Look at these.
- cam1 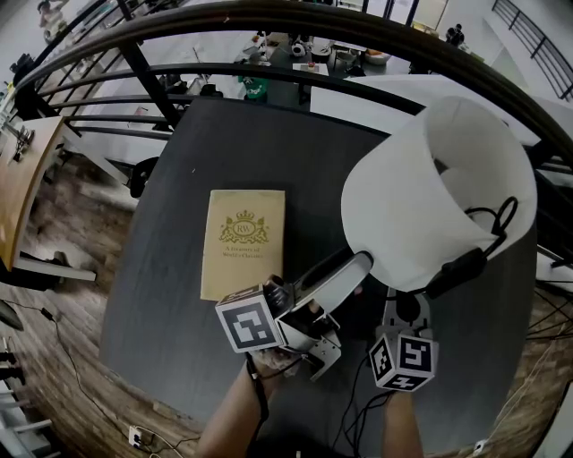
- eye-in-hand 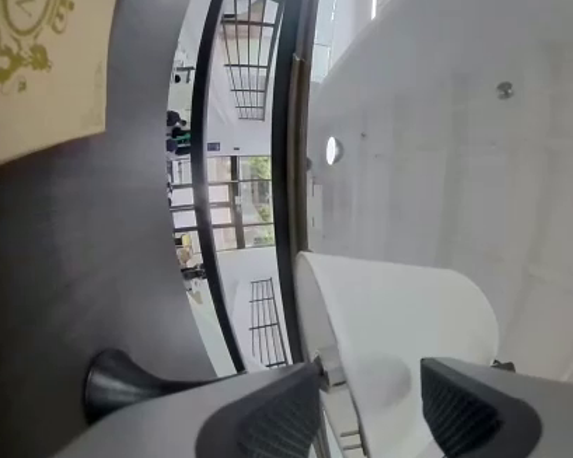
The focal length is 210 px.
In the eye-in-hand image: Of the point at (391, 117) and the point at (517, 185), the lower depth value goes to the point at (517, 185).
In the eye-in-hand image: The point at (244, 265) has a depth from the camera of 6.8 m.
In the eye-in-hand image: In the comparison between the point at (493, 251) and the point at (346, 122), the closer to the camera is the point at (493, 251).
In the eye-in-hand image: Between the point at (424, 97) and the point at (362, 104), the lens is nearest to the point at (424, 97).
